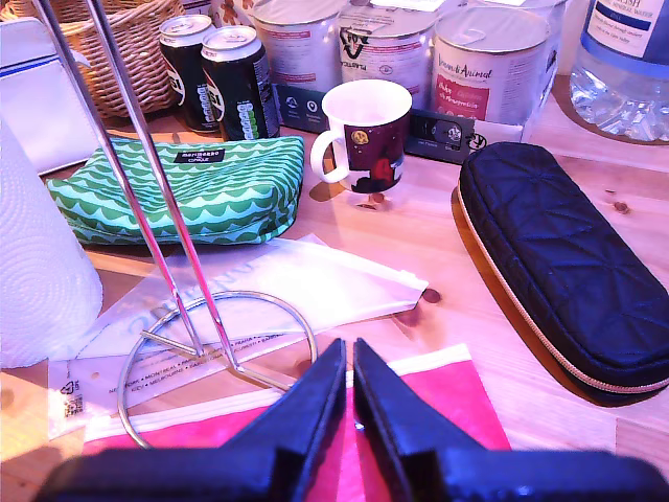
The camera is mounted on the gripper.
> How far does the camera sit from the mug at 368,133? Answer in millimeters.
Roughly 408 millimeters from the viewpoint.
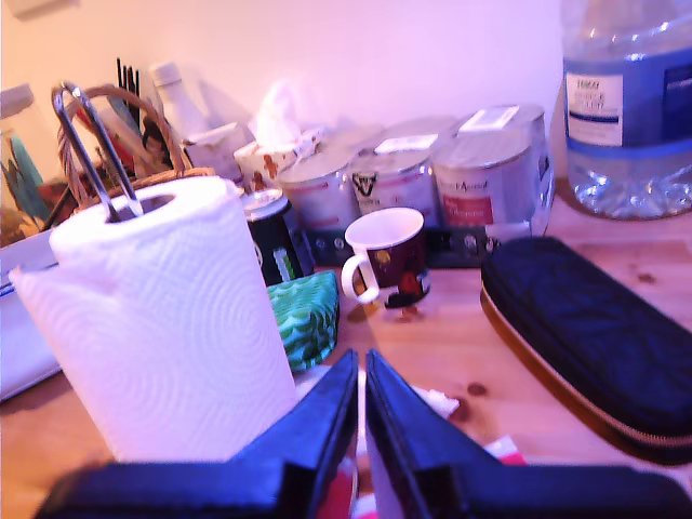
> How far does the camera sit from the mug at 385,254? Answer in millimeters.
Roughly 467 millimeters from the viewpoint.
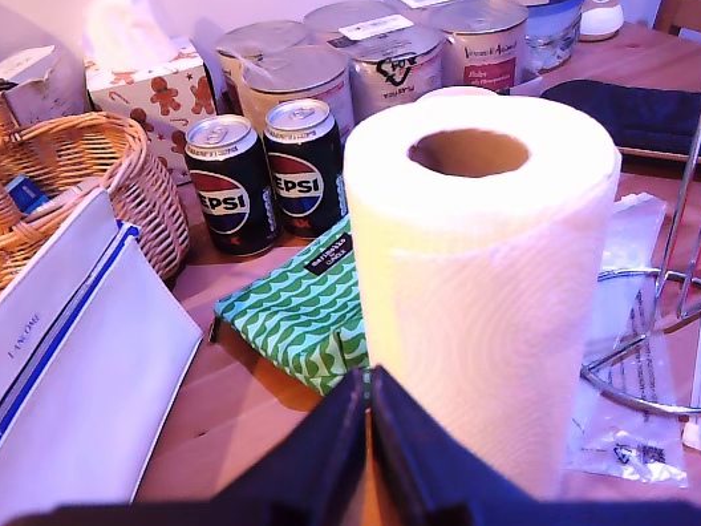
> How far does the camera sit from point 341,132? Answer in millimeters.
Roughly 530 millimeters from the viewpoint.
